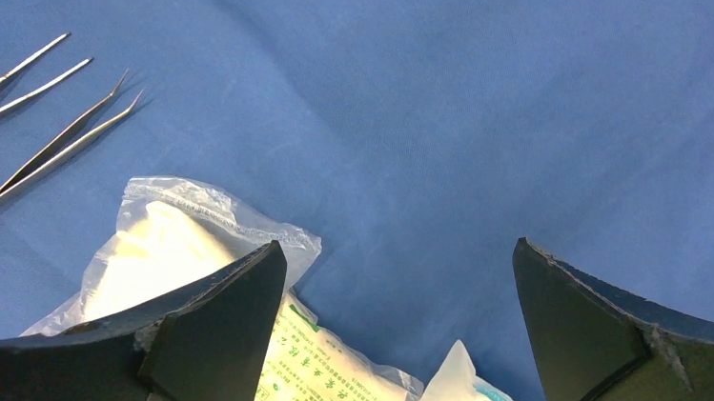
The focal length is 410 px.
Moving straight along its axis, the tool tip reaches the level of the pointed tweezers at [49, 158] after 2.6 in.
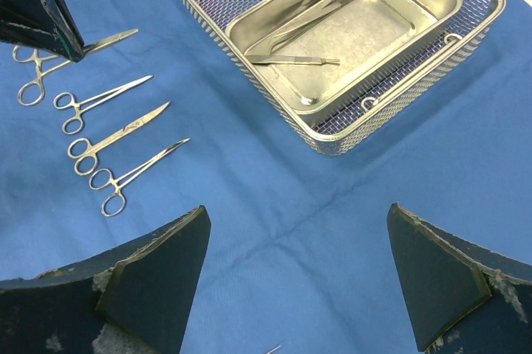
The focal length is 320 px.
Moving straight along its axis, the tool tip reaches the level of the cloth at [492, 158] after 5.7 in.
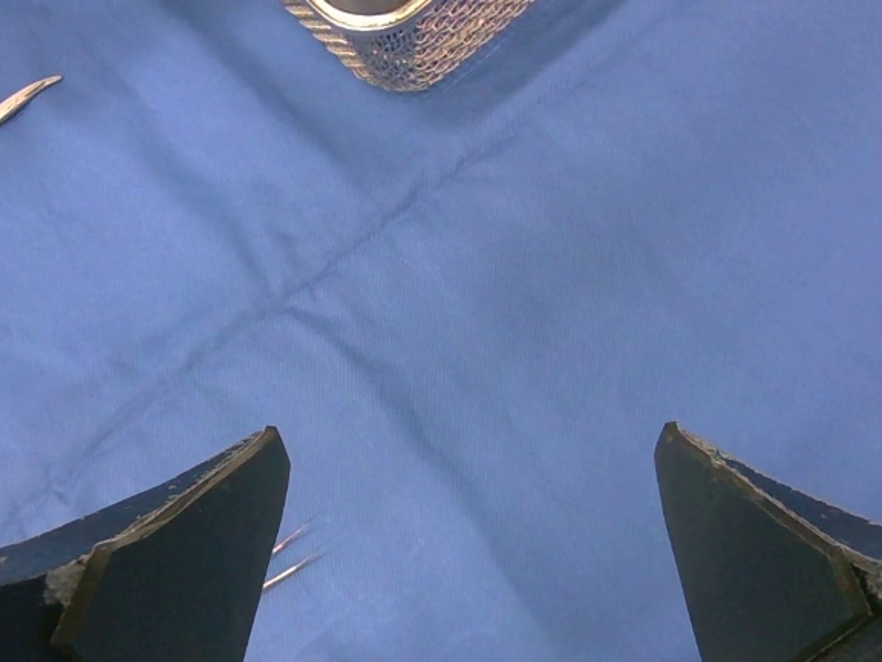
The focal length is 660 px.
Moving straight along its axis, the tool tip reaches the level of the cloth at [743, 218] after 5.9 in.
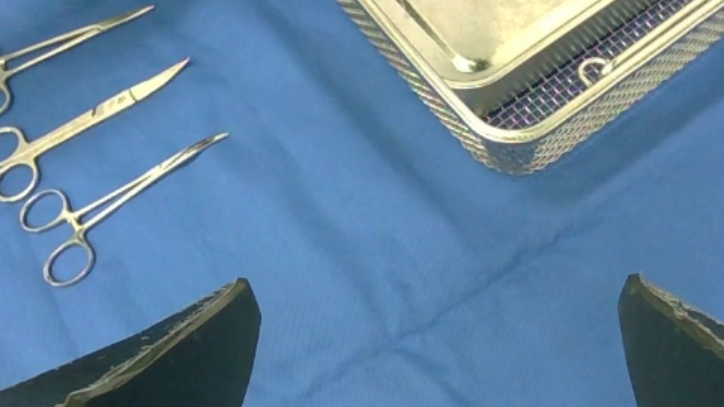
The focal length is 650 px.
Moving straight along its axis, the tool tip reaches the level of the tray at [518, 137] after 5.2 in.
